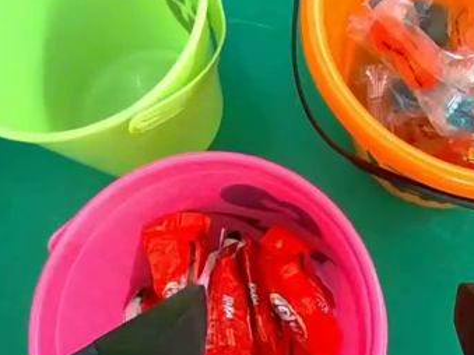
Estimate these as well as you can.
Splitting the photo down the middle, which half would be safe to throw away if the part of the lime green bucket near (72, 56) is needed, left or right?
right
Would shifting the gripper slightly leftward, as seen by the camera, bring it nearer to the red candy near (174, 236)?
yes
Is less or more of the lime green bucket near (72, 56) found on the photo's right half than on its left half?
less
